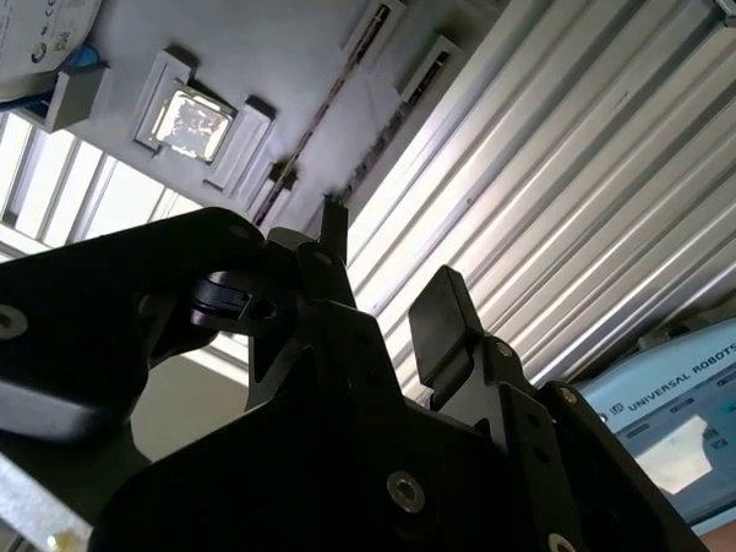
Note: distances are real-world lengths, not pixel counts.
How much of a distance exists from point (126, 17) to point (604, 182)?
28.6 cm

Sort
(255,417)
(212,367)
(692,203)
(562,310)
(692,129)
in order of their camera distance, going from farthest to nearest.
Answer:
(212,367) > (562,310) > (692,203) > (692,129) > (255,417)

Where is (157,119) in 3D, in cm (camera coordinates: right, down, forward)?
(-11.4, -8.5, 26.0)

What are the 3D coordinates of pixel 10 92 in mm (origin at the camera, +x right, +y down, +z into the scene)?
(-158, -81, 211)

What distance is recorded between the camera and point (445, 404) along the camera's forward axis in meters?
0.122

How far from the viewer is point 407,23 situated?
0.819ft

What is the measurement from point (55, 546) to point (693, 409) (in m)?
0.407

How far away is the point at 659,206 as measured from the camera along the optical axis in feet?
1.011

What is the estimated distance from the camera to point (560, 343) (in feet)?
1.191

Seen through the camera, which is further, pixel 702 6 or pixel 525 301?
pixel 525 301

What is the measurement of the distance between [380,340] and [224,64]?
223 millimetres

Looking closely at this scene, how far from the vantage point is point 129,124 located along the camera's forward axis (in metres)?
0.271

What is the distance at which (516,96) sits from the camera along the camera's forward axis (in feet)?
0.898

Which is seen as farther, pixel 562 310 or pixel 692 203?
pixel 562 310

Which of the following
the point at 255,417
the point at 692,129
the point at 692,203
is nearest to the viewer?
the point at 255,417

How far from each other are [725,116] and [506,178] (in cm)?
12.8

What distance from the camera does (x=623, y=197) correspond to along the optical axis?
305 millimetres

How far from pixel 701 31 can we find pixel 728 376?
225 mm

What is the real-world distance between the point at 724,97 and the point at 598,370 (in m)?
0.204

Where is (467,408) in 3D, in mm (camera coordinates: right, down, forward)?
(22, 30, 108)

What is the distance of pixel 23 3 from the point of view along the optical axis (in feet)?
0.617

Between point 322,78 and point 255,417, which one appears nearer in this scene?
point 255,417

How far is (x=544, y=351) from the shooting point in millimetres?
367
